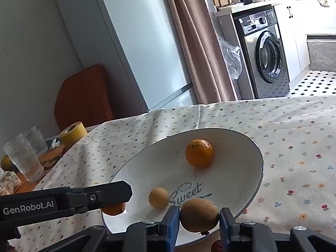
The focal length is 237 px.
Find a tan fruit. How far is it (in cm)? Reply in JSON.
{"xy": [158, 198], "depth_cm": 27.7}
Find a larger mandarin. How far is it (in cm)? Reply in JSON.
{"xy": [200, 152], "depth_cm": 31.4}
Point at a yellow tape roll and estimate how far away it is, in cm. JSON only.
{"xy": [73, 133], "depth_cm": 57.4}
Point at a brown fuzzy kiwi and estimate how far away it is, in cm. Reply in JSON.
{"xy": [200, 214], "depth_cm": 12.6}
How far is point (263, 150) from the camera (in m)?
0.328
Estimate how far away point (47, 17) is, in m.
1.018
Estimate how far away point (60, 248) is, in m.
0.069
